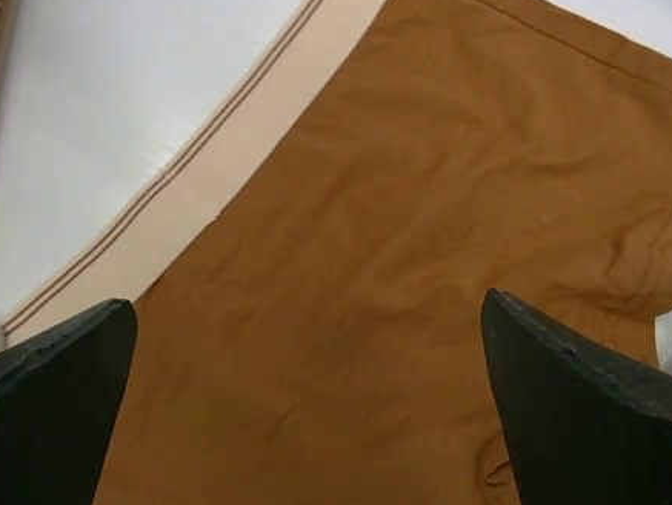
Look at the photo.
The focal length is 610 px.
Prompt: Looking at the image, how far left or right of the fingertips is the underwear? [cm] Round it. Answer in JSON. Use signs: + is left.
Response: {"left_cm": -6}

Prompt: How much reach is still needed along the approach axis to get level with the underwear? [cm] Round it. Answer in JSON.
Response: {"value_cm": 12}

